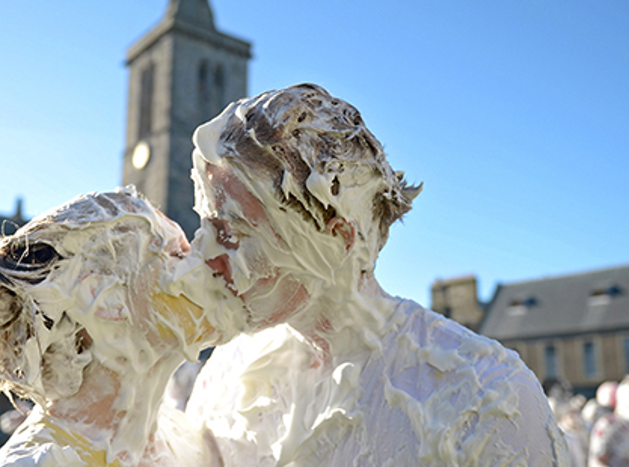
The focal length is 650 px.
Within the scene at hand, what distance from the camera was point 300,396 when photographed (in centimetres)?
182

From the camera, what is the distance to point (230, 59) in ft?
117

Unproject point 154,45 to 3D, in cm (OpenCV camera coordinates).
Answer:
(-870, -1019, 3537)

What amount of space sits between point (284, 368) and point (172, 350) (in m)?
0.40

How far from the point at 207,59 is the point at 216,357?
34483 millimetres

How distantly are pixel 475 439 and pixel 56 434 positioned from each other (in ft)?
3.09

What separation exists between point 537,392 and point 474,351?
17cm

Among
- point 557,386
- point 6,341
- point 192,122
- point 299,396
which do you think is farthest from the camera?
point 192,122

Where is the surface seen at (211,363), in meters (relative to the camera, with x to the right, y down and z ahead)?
(-0.36, 0.46, 2.28)

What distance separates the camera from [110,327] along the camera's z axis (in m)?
1.56

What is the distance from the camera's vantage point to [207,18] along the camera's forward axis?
37.0 m

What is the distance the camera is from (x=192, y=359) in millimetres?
1642

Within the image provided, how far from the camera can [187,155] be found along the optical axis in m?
32.1

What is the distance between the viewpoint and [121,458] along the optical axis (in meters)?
1.54

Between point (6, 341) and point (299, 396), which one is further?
point (299, 396)

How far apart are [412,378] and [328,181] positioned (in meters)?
0.54

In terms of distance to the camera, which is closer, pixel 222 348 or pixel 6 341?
pixel 6 341

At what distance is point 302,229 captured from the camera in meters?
1.58

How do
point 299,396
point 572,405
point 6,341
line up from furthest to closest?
1. point 572,405
2. point 299,396
3. point 6,341

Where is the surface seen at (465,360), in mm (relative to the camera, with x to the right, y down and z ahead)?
(363, 309, 1599)

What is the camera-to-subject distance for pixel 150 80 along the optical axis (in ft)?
117

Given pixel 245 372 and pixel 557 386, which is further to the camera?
pixel 557 386

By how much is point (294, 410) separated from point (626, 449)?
6.46m
